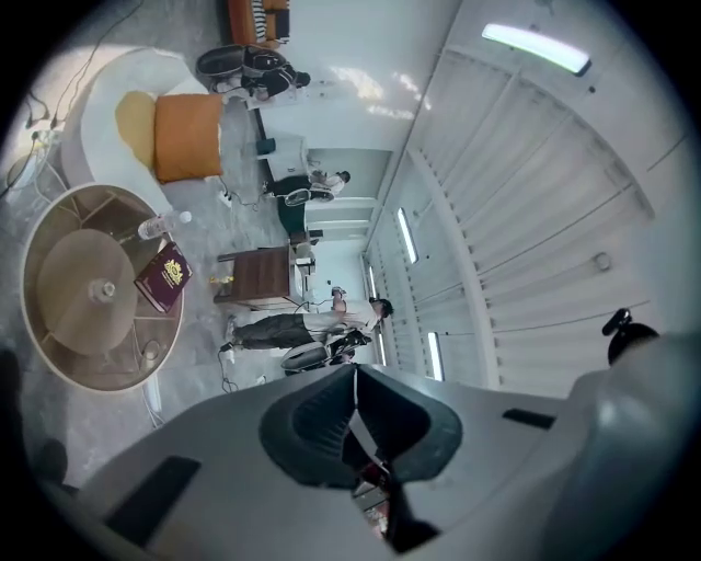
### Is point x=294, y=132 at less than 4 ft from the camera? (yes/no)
No

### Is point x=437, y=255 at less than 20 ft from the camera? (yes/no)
Yes

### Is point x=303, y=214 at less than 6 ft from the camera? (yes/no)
No

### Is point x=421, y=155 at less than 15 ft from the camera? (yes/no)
Yes

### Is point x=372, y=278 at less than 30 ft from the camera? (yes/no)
Yes

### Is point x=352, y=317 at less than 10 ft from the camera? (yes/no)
Yes

